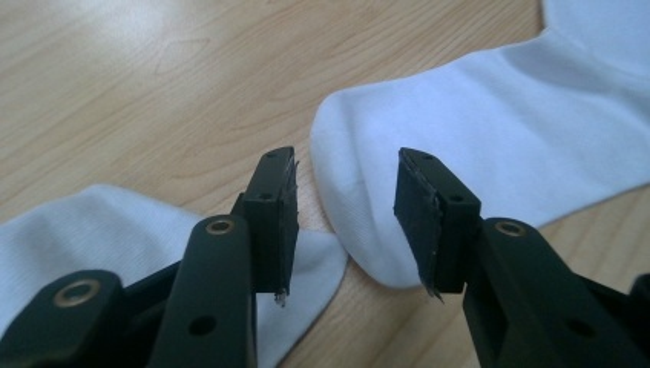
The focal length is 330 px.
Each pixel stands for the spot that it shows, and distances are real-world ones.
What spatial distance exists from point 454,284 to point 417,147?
71 mm

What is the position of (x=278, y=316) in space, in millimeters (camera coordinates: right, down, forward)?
(-16, 45, 113)

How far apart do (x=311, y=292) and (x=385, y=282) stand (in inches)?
1.03

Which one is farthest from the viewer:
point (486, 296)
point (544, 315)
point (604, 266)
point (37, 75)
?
point (37, 75)

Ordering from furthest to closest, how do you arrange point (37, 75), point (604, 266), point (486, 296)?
point (37, 75) → point (604, 266) → point (486, 296)

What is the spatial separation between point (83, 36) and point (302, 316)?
6.82 inches

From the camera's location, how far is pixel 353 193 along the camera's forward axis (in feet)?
0.412

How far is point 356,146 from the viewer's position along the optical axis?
0.454 feet

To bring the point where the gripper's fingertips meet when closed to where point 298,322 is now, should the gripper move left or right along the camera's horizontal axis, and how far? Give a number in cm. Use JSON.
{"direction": "left", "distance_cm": 1.9}

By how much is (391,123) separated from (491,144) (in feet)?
0.142

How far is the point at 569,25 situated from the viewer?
169mm

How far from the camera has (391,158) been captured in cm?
13.9

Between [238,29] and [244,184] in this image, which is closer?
[244,184]

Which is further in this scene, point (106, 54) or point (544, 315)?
point (106, 54)

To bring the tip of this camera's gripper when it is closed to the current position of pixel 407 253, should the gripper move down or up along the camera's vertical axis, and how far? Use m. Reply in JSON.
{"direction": "down", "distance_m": 0.023}

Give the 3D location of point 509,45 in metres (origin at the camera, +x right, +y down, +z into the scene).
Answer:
(0.092, -0.069, 0.164)

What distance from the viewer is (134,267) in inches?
4.09

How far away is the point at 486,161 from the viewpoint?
139mm

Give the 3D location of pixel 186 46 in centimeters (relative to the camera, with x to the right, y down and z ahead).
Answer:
(-6.8, -6.8, 16.3)

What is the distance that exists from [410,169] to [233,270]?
58 mm

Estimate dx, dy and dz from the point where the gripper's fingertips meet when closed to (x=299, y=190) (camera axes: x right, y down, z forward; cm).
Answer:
(-2.0, 0.1, 2.2)

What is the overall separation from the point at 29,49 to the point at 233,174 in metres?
0.126

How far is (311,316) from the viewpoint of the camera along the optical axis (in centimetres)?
11.4

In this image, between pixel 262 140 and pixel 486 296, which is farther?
pixel 262 140

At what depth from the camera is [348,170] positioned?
0.130 metres

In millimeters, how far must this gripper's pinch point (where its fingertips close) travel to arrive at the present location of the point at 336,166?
22

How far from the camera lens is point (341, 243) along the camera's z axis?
0.124 meters
